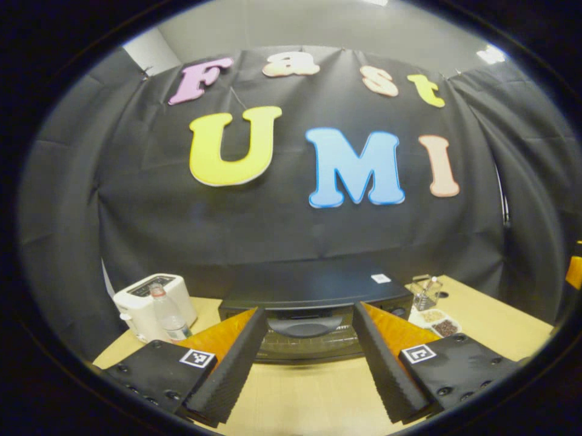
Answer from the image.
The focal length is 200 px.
Operator: What distance is the point at 445,125 from the camera at?
(A) 682 millimeters
(B) 1473 millimeters
Robot: (A)
Operator: What distance separates the point at 464,170 from the camera?
(A) 1352 millimeters
(B) 2773 millimeters
(C) 659 millimeters
Robot: (C)
Operator: Kindly provide the distance between the point at 299,180 and the point at 464,170.
(A) 196 millimeters
(B) 409 millimeters
(C) 856 millimeters
Robot: (C)
